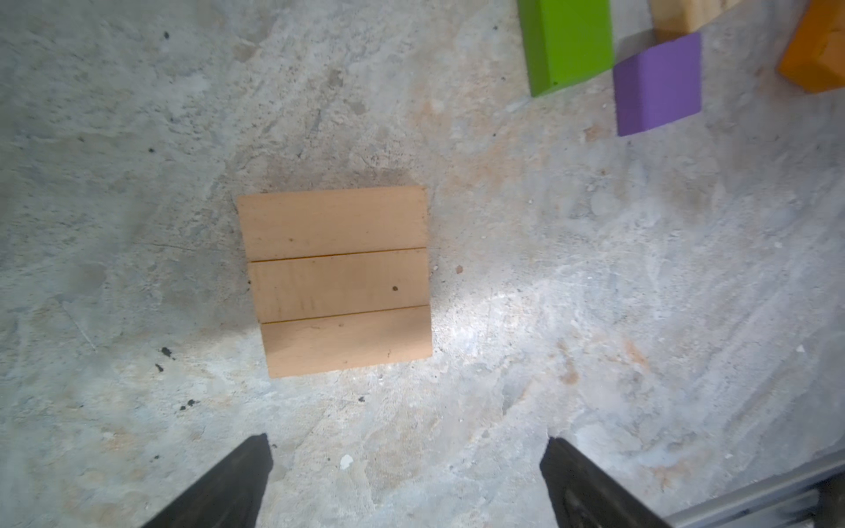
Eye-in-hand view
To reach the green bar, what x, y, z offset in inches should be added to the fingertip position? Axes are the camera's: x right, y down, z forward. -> (2.5, -5.6, 0.8)
